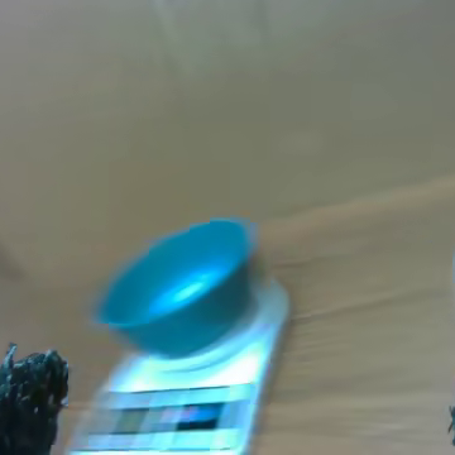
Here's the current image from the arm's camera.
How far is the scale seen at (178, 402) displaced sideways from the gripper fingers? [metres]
Left 0.076 m
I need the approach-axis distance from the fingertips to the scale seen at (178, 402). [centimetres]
18.1 cm
